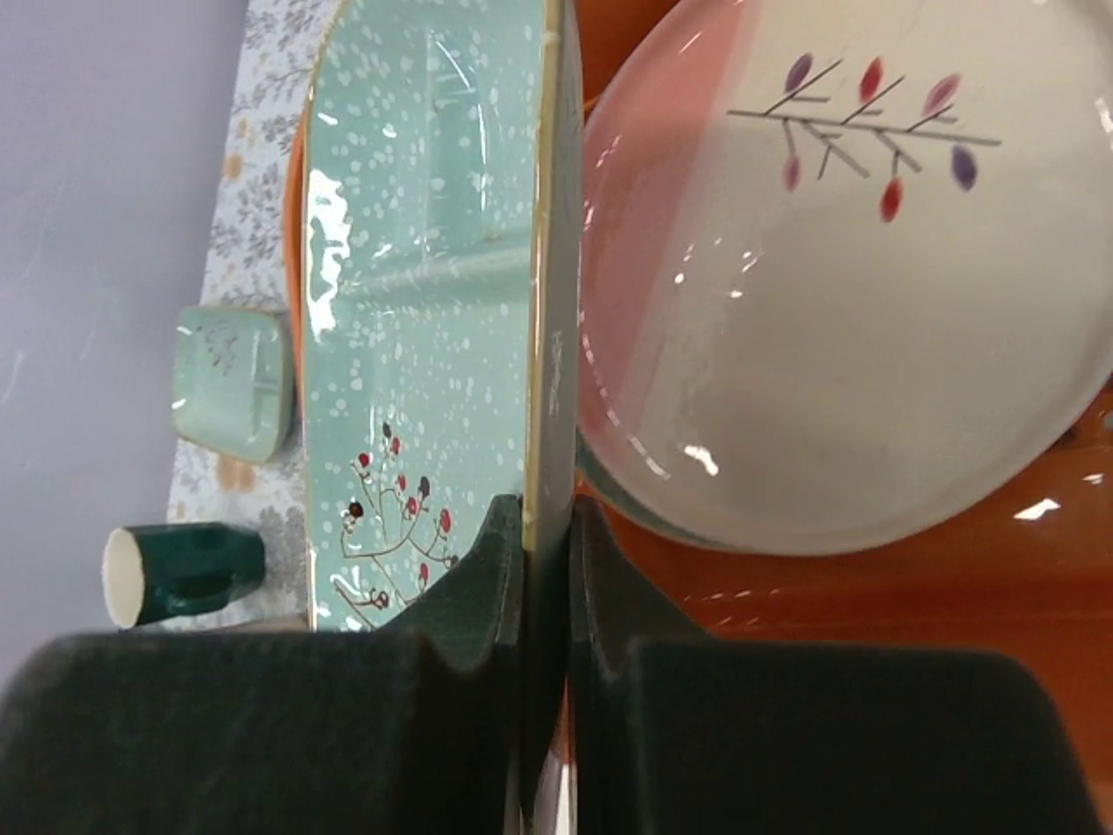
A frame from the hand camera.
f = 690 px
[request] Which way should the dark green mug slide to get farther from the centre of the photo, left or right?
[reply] Left
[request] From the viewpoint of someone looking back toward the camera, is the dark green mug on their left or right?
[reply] Right
